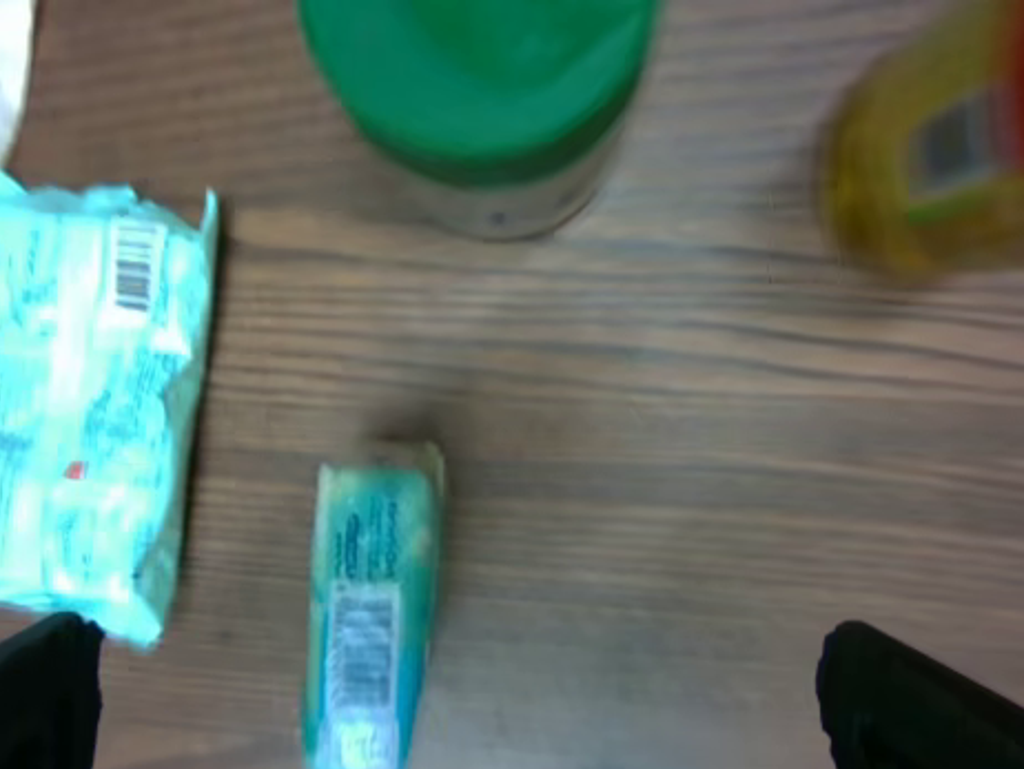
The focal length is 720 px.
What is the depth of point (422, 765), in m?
0.218
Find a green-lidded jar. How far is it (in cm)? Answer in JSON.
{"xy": [486, 85], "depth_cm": 12.6}
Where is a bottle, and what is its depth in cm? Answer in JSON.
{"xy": [1007, 156], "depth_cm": 12.9}
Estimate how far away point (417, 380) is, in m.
0.214
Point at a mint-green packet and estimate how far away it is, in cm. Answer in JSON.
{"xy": [80, 278], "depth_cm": 20.1}
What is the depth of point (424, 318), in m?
0.213
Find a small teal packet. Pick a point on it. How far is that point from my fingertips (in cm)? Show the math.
Where the fingertips would meet: at (475, 659), depth ≈ 9.5 cm
Small teal packet: at (382, 490), depth ≈ 16.5 cm
Ahead = object depth - fingertip depth = 16.5 - 9.5 = 7.0 cm
Right of the fingertips ≈ -2.1 cm
Down from the fingertips ≈ -1.3 cm
Straight-line distance = √(ahead² + right² + down²) = √(7.0² + (-2.1)² + (-1.3)²) = 7.4 cm
